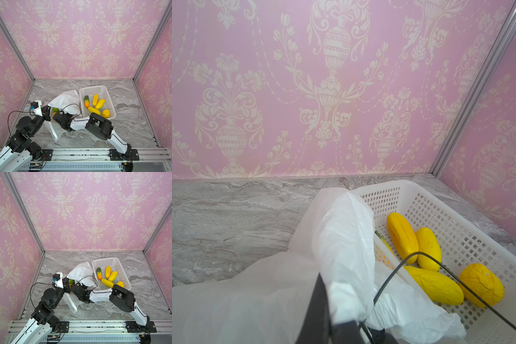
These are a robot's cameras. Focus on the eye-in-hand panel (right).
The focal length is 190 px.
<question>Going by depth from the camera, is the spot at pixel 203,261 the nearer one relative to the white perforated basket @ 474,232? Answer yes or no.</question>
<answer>yes</answer>
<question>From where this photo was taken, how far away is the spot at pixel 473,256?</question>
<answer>It's about 46.9cm away.</answer>
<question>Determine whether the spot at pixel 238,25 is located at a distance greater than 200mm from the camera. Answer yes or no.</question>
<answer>yes</answer>
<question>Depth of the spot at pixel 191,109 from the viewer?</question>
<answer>About 47.0cm from the camera.</answer>
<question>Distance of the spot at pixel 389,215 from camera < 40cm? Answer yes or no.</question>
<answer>no</answer>
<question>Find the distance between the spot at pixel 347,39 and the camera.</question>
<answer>Depth: 53.7cm.</answer>
